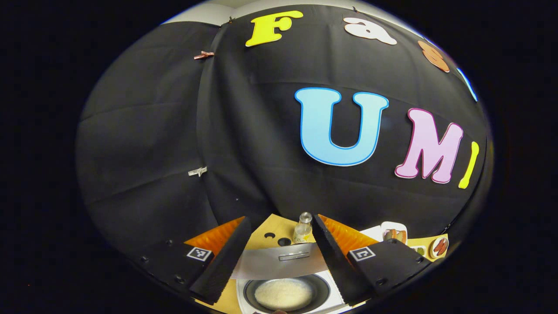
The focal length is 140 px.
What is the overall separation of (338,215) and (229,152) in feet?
1.93

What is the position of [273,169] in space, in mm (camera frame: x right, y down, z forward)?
(-30, 44, 564)

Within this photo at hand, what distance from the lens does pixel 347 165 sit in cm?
44.8

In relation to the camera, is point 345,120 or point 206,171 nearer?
point 345,120

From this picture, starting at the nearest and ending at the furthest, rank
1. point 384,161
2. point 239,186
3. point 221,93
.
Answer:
point 384,161 < point 221,93 < point 239,186

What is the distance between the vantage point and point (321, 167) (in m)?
0.49

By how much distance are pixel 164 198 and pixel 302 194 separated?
66.8 cm

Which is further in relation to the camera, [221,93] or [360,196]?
[221,93]

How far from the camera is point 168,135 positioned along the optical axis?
18.57 inches

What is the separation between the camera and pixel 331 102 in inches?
16.17

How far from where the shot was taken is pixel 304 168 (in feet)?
1.70

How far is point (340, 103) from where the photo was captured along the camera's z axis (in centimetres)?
40.1

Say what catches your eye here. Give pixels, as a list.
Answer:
- rice cooker [287,292]

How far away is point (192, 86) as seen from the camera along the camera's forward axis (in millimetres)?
494

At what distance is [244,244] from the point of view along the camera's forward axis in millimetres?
115

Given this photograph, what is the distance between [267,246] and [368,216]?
43.6 cm

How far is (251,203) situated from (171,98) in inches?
28.41

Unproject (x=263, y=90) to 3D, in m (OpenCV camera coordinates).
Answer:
(-0.069, -0.314, 0.487)
